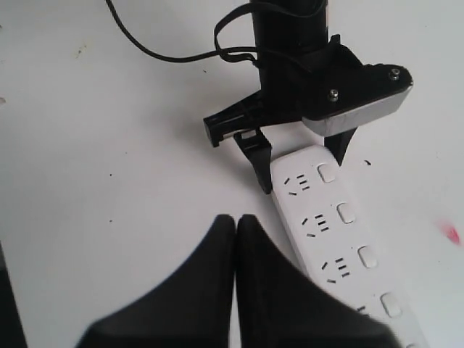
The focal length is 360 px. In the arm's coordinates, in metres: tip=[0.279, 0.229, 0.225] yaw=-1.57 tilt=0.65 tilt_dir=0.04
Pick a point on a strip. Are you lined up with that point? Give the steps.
Strip: at (341, 240)
Spot straight below the gripper: (233, 264)
Offset right in the image ≈ 0.096 m
Offset up in the image ≈ 0.023 m
Image right, in the arm's axes = (cos(yaw), sin(yaw)) = (cos(-1.57), sin(-1.57)) = (0.001, -1.000)
Image up, in the arm's axes = (-sin(yaw), cos(yaw)) = (1.000, 0.001)
Move = offset right × image right + offset up × image up = 0.096 × (0.001, -1.000) + 0.023 × (1.000, 0.001) = (0.023, -0.096) m
Target = tip + move = (0.279, 0.229) + (0.023, -0.096) = (0.302, 0.133) m
Distance to move = √(0.023² + (-0.096)²) = 0.099 m
Lined up (within 0.02 m)? 0.099 ≥ 0.02, so no
